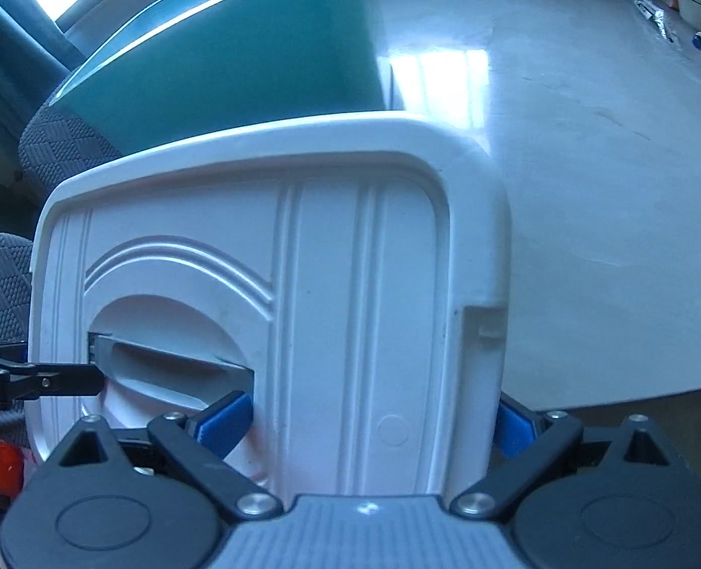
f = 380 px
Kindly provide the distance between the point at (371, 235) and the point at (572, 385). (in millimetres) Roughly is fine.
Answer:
158 millimeters
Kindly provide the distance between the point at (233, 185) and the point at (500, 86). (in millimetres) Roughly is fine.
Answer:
309 millimeters
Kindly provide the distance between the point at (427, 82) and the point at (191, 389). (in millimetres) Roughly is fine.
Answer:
359 millimeters
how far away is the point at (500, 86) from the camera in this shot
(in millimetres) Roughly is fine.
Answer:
316 millimeters
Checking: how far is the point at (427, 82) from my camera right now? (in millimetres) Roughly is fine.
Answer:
347 millimeters
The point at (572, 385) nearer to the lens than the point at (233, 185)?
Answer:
Nope
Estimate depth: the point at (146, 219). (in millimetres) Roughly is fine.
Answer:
152 millimeters
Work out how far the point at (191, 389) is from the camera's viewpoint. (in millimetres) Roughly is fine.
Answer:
135 millimeters
